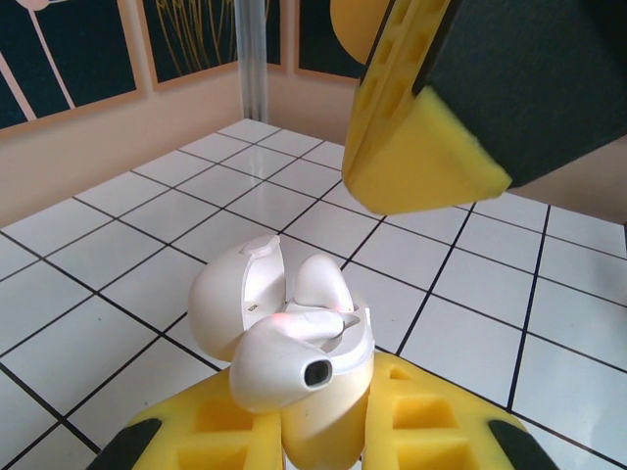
Question: what's the real distance the surface at <34, 31> to the surface at <262, 273>
No need to be exact. Don't use digits.
Answer: five hundred sixty-five millimetres

Question: what's the real distance the surface at <123, 380> to the surface at <401, 410>
No need to be exact. Don't use digits.
Answer: three hundred twenty-six millimetres

Question: what's the real distance the surface at <568, 134> to the surface at <266, 227>
No need to be exact. Don't use digits.
Answer: four hundred forty-seven millimetres

Question: Estimate the camera's range to the surface at <34, 31>. No need to be exact. Don't use digits.
Answer: four hundred sixty-five millimetres

Question: At what distance from the camera does the surface at <266, 227> appear? No need to be exact. Don't use digits.
Answer: five hundred fifteen millimetres

Question: Camera-wise, the surface at <568, 134> or the surface at <454, 234>, which is closer?
Answer: the surface at <568, 134>

